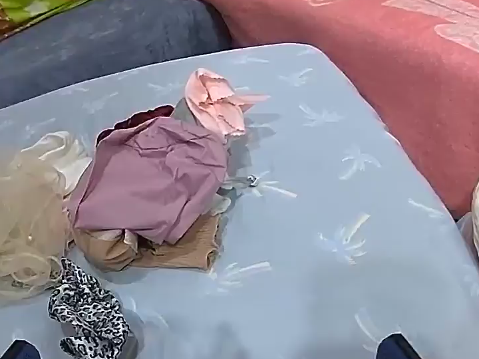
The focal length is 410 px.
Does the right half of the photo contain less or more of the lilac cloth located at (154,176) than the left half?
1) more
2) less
2) less
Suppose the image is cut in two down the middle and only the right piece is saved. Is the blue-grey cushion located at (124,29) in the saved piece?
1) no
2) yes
1) no
